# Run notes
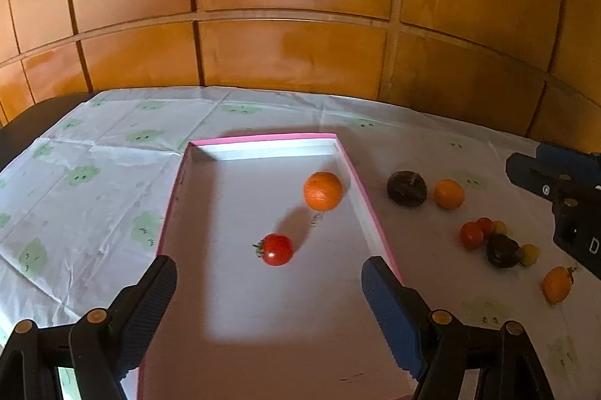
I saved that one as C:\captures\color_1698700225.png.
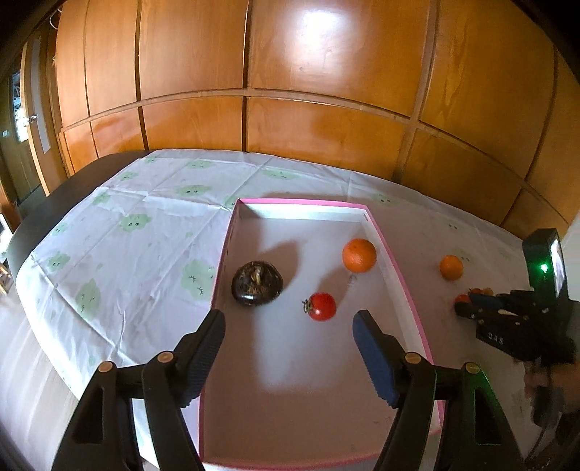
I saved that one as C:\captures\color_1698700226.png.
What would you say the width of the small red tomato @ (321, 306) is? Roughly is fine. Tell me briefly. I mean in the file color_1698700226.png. Looks like 3 centimetres.
